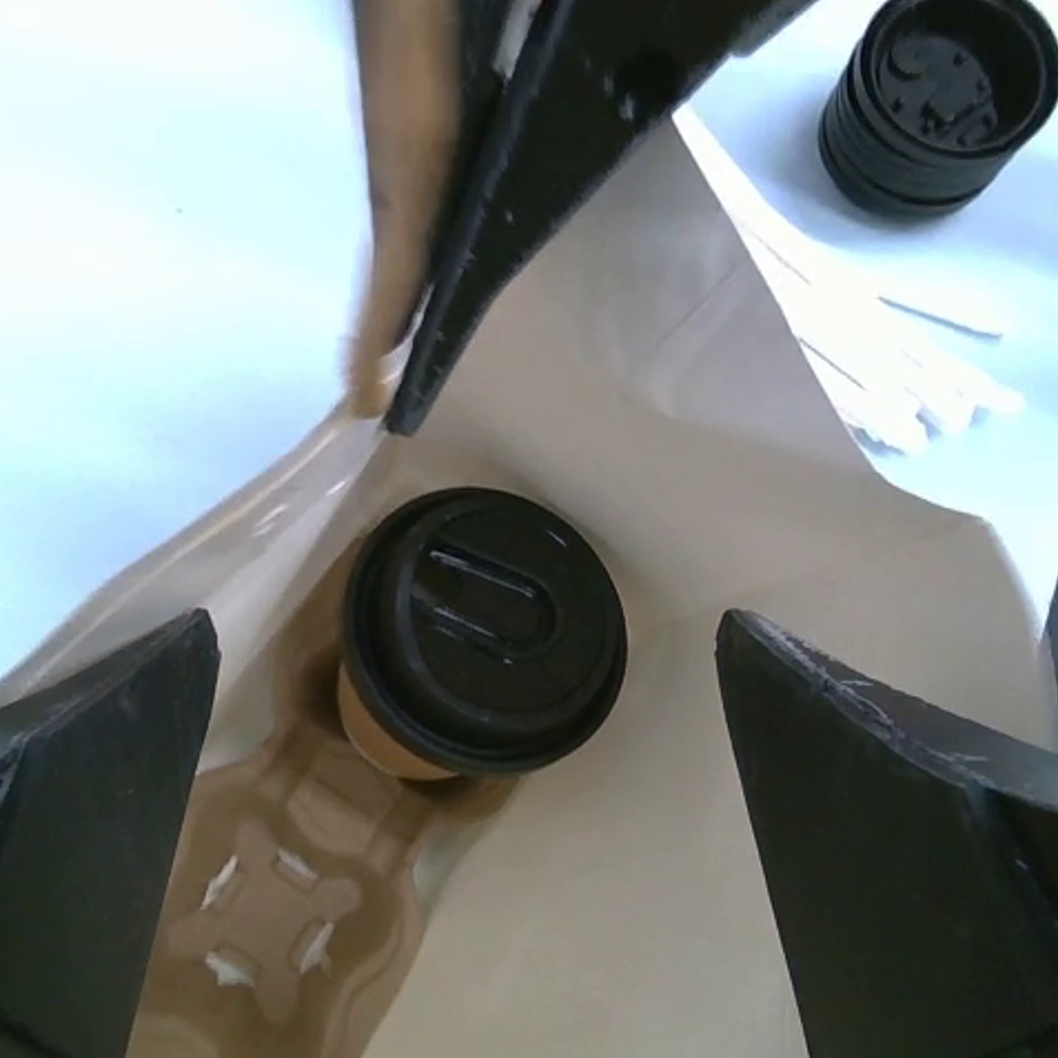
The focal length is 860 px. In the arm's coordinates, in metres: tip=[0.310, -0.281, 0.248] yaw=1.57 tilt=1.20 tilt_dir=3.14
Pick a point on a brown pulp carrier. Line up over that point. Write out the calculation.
Brown pulp carrier: at (278, 883)
Going straight down, the gripper lands at: (470, 698)
Error right in the image ≈ -0.078 m
Error up in the image ≈ -0.060 m
Image right, in the arm's axes = (cos(yaw), sin(yaw)) = (cos(1.57), sin(1.57)) = (0.001, 1.000)
Image up, in the arm's axes = (-sin(yaw), cos(yaw)) = (-1.000, 0.001)
Move = error right × image right + error up × image up = -0.078 × (0.001, 1.000) + (-0.060) × (-1.000, 0.001) = (0.060, -0.078) m
Goal = tip + move = (0.310, -0.281) + (0.060, -0.078) = (0.370, -0.359) m
Length of the move = √(0.060² + (-0.078)²) = 0.098 m
Lined up before moving (within 0.02 m)? 0.098 ≥ 0.02, so no
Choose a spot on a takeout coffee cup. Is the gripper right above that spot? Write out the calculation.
Takeout coffee cup: at (482, 628)
Going straight down, the gripper lands at: (470, 698)
Error right in the image ≈ 0.004 m
Error up in the image ≈ 0.020 m
Image right, in the arm's axes = (cos(yaw), sin(yaw)) = (cos(1.57), sin(1.57)) = (0.001, 1.000)
Image up, in the arm's axes = (-sin(yaw), cos(yaw)) = (-1.000, 0.001)
Move = error right × image right + error up × image up = 0.004 × (0.001, 1.000) + 0.020 × (-1.000, 0.001) = (-0.020, 0.004) m
Goal = tip + move = (0.310, -0.281) + (-0.020, 0.004) = (0.290, -0.277) m
Length of the move = √((-0.020)² + 0.004²) = 0.02040 m
Lined up (within 0.02 m)? 0.02040 ≥ 0.02, so no
